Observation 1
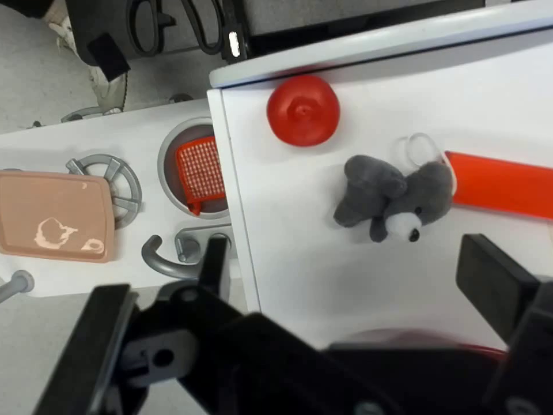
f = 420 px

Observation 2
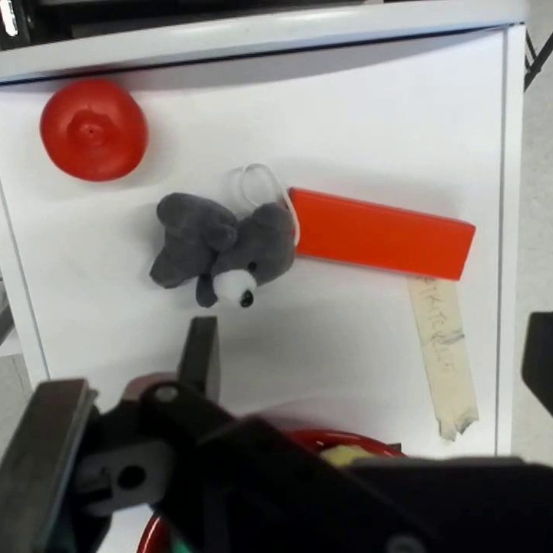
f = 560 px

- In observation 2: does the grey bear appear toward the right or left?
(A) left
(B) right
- A
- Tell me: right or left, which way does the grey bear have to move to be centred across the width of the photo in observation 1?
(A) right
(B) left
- B
